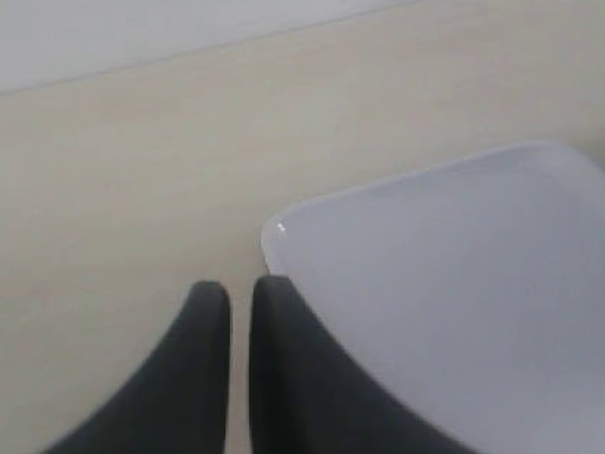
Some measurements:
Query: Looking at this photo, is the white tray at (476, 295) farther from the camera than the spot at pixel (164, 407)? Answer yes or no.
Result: Yes
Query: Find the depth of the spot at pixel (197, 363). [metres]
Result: 0.088 m
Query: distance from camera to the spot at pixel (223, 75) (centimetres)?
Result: 62.1 cm
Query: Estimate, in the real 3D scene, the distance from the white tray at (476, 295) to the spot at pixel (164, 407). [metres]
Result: 0.322 m
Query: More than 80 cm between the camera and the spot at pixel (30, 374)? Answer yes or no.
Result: No
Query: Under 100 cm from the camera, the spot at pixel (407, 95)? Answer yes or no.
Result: Yes
